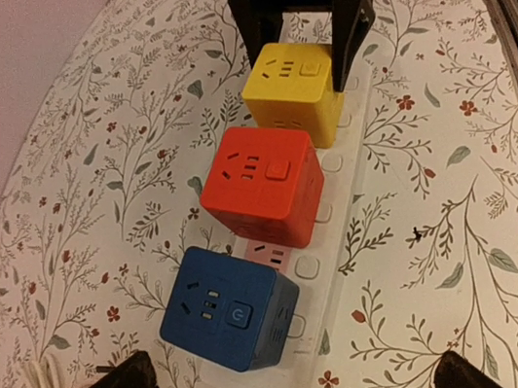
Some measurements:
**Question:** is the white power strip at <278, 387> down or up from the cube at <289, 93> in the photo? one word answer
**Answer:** Down

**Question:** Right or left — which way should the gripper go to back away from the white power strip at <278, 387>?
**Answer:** Right

